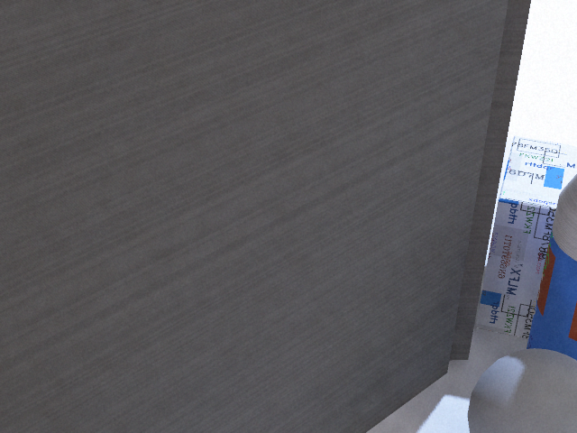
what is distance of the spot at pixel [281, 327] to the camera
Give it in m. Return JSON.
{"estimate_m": 0.407}
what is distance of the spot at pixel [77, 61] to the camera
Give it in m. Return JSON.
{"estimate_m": 0.286}
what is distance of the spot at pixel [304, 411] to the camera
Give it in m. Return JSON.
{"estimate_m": 0.445}
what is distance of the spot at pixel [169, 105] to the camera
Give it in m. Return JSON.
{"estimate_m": 0.317}
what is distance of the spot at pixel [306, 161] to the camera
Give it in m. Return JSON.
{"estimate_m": 0.376}
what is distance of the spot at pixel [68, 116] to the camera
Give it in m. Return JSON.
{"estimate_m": 0.291}
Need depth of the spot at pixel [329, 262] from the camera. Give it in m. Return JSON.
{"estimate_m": 0.412}
